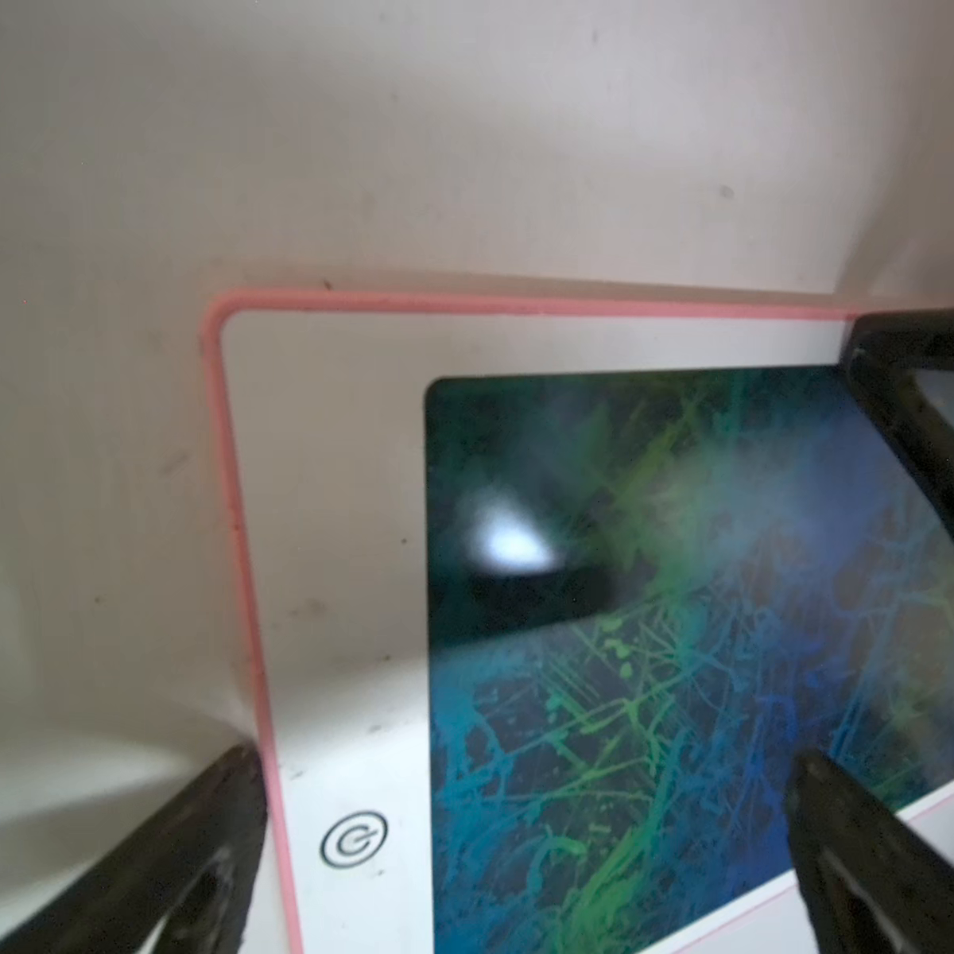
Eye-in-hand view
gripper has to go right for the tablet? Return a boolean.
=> true
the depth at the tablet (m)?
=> roughly 0.110m
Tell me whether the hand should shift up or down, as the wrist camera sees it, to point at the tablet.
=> up
